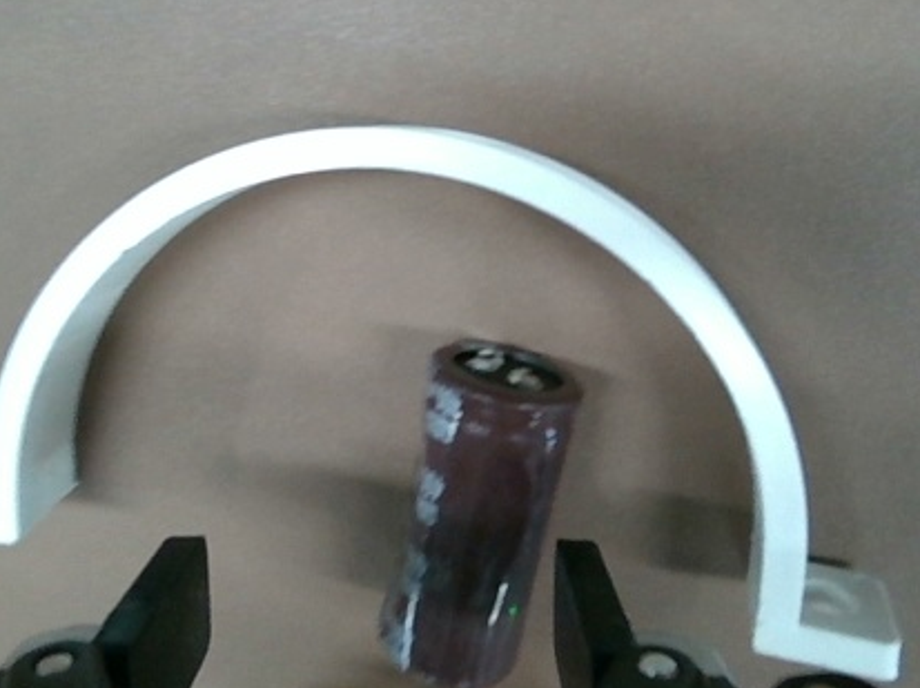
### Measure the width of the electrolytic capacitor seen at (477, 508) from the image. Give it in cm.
2.4 centimeters

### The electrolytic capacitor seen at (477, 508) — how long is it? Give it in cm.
6.6 centimeters

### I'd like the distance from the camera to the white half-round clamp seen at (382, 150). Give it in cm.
15.1 centimeters

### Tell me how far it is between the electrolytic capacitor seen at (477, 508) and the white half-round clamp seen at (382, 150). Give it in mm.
66 millimeters

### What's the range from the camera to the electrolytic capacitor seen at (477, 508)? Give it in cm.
15.5 centimeters

